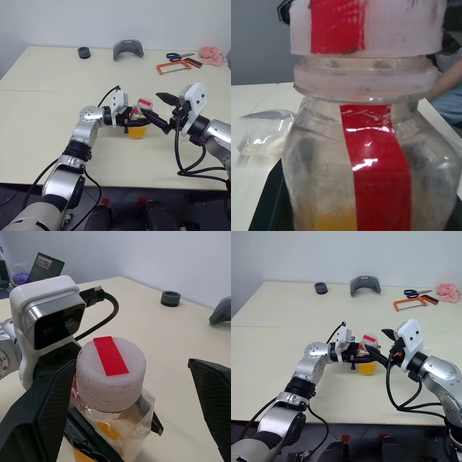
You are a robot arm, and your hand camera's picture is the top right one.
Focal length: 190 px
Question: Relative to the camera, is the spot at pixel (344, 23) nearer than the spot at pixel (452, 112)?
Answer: yes

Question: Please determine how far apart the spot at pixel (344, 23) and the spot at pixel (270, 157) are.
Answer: Best guess: 0.252 m.

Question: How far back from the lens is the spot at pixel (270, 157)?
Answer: Approximately 0.271 m.

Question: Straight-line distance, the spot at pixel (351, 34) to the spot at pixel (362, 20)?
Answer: Around 0.006 m.

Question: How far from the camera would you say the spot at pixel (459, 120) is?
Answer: Depth: 1.001 m.

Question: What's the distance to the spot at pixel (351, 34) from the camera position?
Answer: Roughly 0.068 m.

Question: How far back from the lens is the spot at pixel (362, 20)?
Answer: It's roughly 0.065 m from the lens.

